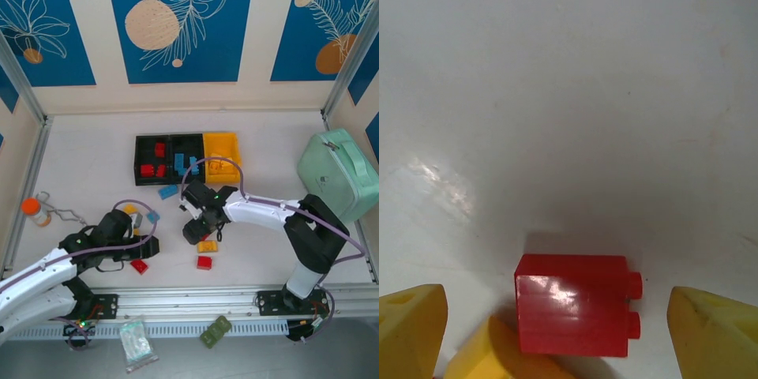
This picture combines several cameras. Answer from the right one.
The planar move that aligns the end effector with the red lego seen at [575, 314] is 0.6 cm to the right and 1.2 cm down.
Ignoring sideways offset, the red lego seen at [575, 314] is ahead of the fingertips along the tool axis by 0.5 cm.
